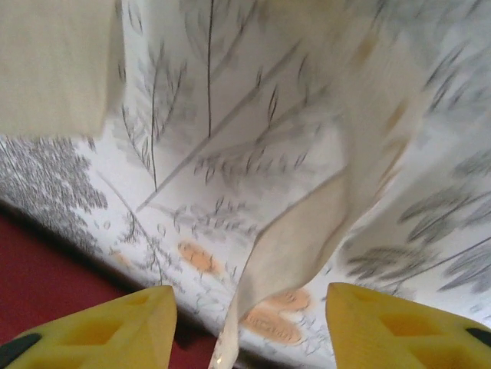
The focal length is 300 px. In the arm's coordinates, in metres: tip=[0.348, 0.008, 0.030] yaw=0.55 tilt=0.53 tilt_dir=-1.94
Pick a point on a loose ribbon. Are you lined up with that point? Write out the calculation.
Loose ribbon: at (295, 246)
Spot straight below the gripper: (270, 257)
Error right in the picture: about 0.007 m
Error up in the picture: about 0.010 m
Picture right, in the arm's axes = (cos(yaw), sin(yaw)) = (cos(0.55), sin(0.55)) = (0.853, 0.523)
Picture up, in the arm's axes = (-sin(yaw), cos(yaw)) = (-0.523, 0.853)
Move = error right * picture right + error up * picture up = 0.007 * (0.853, 0.523) + 0.010 * (-0.523, 0.853) = (0.001, 0.012) m
New position = tip + move = (0.348, 0.008) + (0.001, 0.012) = (0.349, 0.020) m
Distance to move = sqrt(0.001^2 + 0.012^2) = 0.012 m
Lined up (within 0.02 m)? 0.012 < 0.02, so yes
